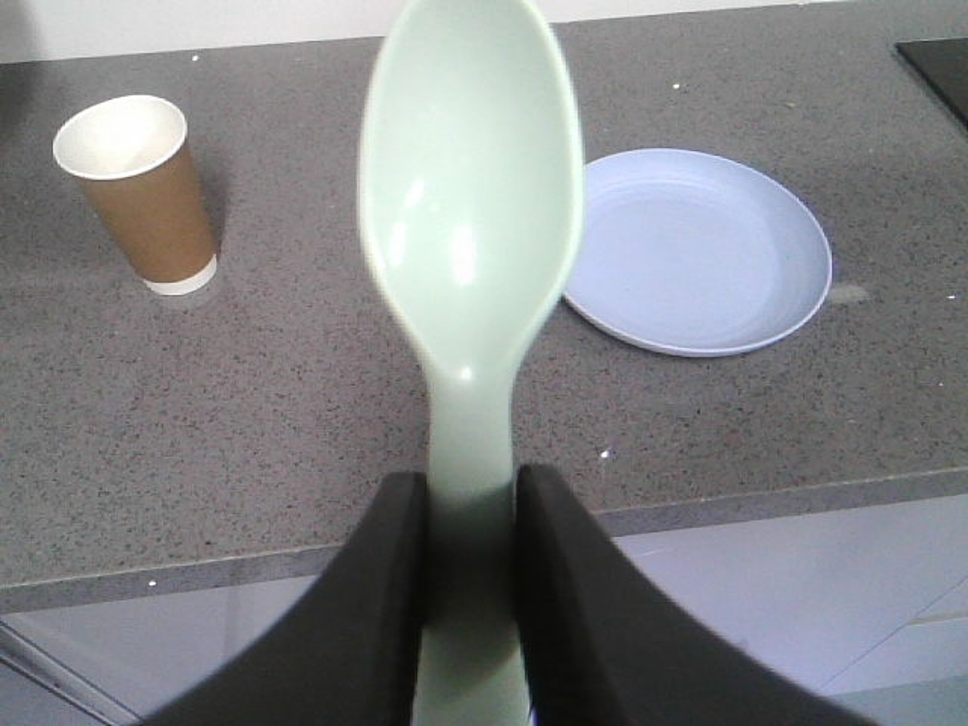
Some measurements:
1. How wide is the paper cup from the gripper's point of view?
approx. 7.4 cm
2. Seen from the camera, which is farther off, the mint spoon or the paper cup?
the paper cup
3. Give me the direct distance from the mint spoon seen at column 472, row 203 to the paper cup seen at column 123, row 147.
approx. 49.1 cm
